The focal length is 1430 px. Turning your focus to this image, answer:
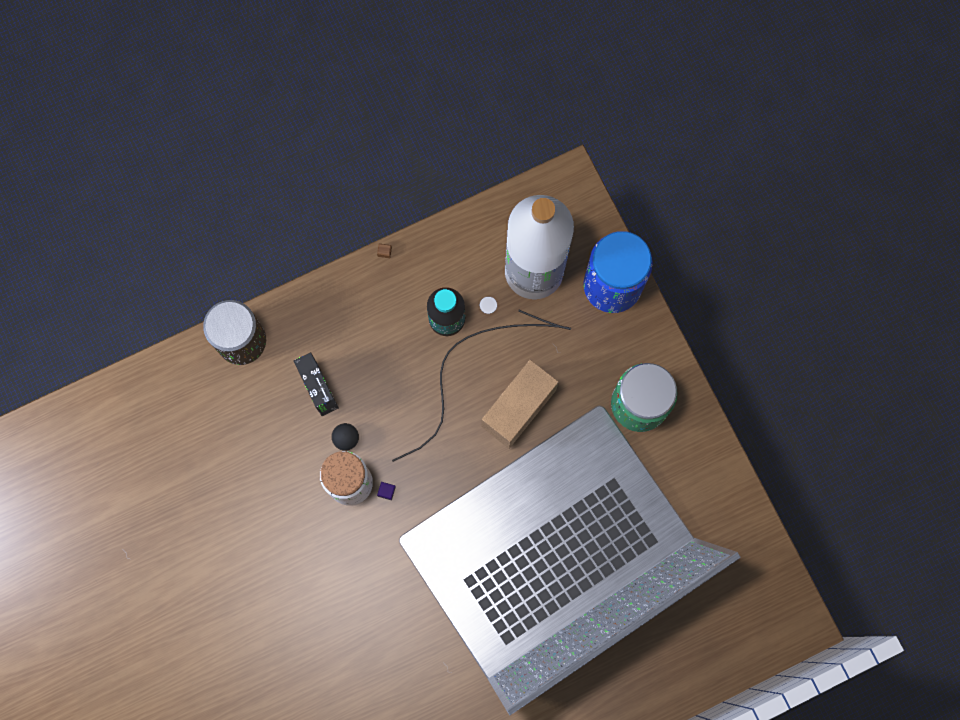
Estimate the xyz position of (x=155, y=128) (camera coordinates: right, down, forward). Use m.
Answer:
(-0.672, -0.480, 2.966)

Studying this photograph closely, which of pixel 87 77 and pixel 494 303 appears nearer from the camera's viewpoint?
pixel 494 303

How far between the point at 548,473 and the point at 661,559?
0.20 m

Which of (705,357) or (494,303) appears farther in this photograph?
(705,357)

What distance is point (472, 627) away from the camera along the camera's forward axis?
202.8 centimetres

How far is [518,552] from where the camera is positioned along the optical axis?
2.05 metres

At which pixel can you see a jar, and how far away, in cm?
(617, 272), 198.7 cm

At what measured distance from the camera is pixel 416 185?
2.94m

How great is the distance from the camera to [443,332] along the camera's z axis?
2.10 metres

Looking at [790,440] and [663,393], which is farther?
[790,440]

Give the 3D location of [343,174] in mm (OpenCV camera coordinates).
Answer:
(-281, -382, 2947)

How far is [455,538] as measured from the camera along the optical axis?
205.3cm

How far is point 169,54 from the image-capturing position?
3.00 meters

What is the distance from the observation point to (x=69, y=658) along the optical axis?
203.1 cm

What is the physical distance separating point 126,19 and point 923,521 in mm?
1927

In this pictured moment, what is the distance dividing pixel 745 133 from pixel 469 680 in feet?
4.70

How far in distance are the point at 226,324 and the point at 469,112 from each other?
1.12m

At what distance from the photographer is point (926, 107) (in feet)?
9.77
